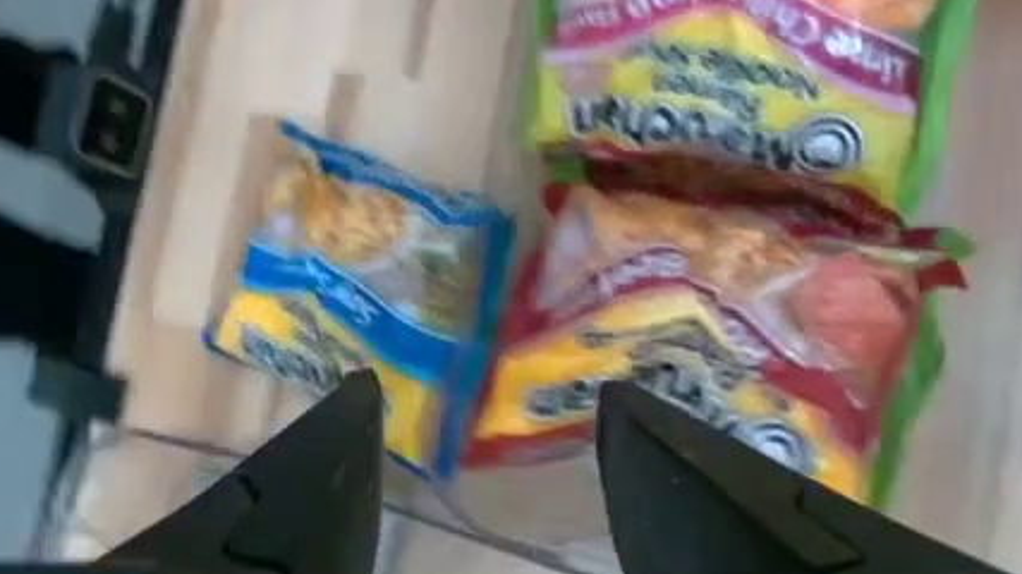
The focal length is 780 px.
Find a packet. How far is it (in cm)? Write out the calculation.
Pixel: (743, 307)
Edges: (504, 322), (899, 368)
Apparent span = sqrt((899 - 504)**2 + (368 - 322)**2) = 398 px
Physical span ~ 11.8 cm
Distance = focal length * physical span / apparent span = 780 * 11.8 / 398 = 23.1 cm
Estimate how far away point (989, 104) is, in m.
0.296
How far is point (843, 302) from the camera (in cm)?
22.2
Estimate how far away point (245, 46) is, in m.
0.403
